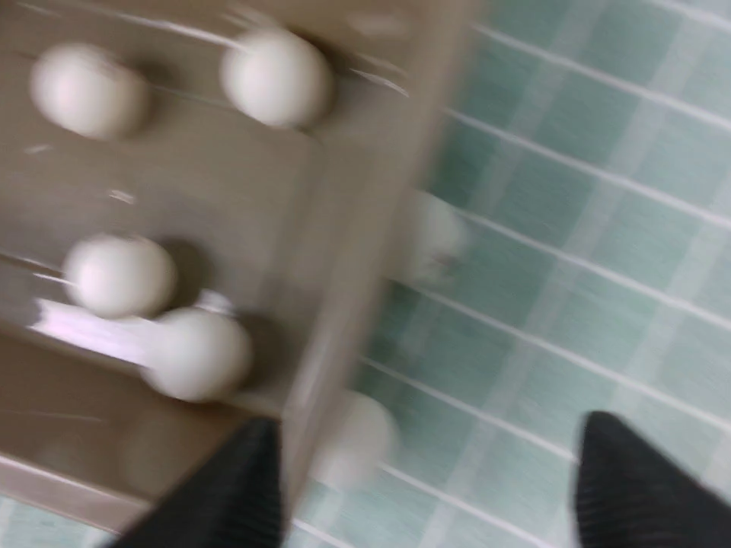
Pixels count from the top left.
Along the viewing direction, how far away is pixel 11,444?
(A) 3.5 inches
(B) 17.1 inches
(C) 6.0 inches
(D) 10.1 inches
(D) 10.1 inches
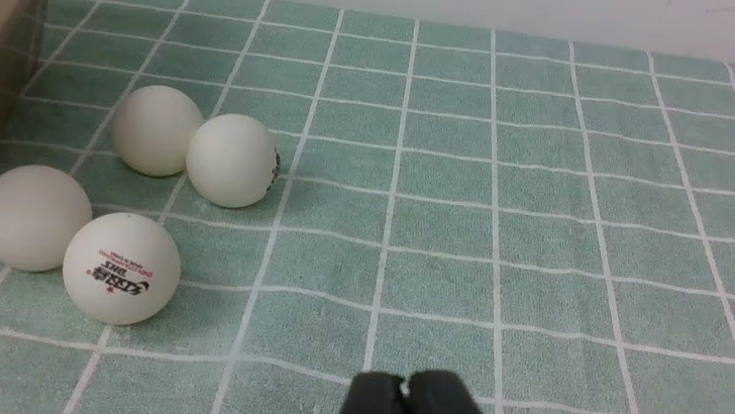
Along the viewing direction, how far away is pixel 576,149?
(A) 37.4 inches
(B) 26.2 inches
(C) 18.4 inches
(C) 18.4 inches
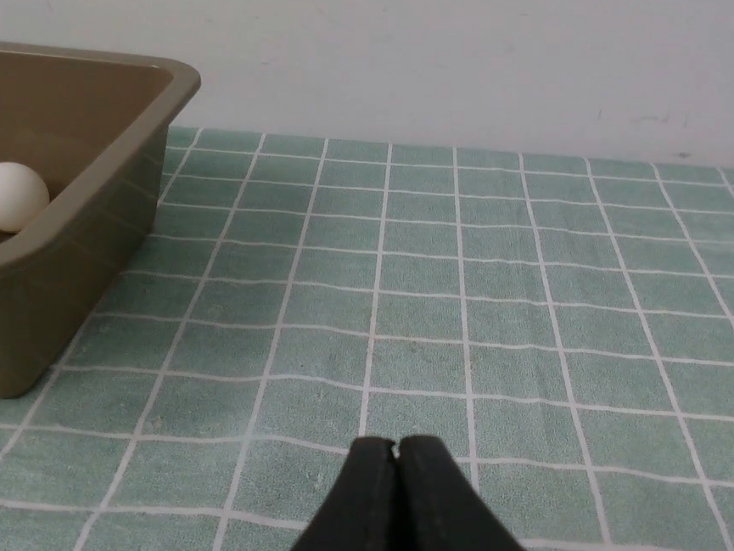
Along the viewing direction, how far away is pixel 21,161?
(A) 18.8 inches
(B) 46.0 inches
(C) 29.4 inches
(A) 18.8 inches
